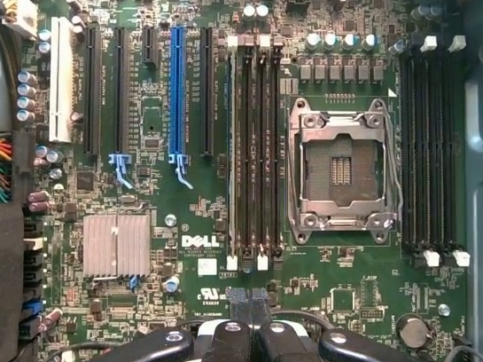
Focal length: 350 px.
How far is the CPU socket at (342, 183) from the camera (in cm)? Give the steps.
Actual size ~ 8.5 cm
Edges: (342, 111), (342, 230)
Size in the image = 230 - 111 = 119 px
Distance from the camera = focal length * actual size / size in the image = 350 * 8.5 / 119 = 25.0 cm
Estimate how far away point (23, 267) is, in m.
0.243
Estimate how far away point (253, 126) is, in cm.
25.0
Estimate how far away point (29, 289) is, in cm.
24.0
